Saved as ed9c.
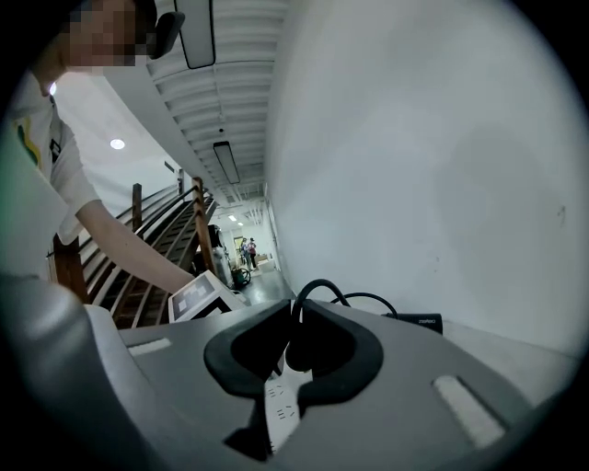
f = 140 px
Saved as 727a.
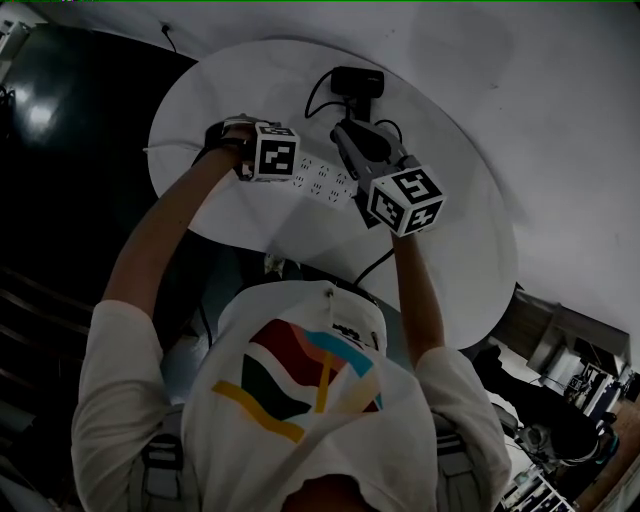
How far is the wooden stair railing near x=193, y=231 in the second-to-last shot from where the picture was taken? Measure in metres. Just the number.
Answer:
1.99
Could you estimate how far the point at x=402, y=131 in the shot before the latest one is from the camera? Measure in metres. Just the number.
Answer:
0.21
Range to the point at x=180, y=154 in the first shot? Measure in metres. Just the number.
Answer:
1.43
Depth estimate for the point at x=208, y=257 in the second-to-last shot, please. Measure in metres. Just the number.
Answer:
2.04
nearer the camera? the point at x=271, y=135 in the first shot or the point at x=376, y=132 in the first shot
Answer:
point at x=376, y=132 in the first shot
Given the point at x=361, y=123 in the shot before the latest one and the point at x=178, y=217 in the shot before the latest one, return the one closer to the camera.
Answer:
point at x=361, y=123 in the shot before the latest one
